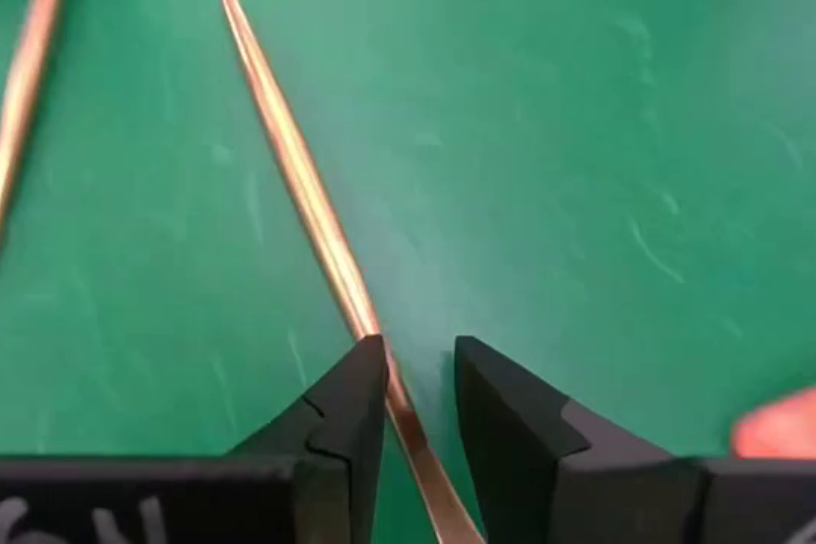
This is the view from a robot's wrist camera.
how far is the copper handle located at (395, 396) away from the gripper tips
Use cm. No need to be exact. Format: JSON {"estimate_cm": 1}
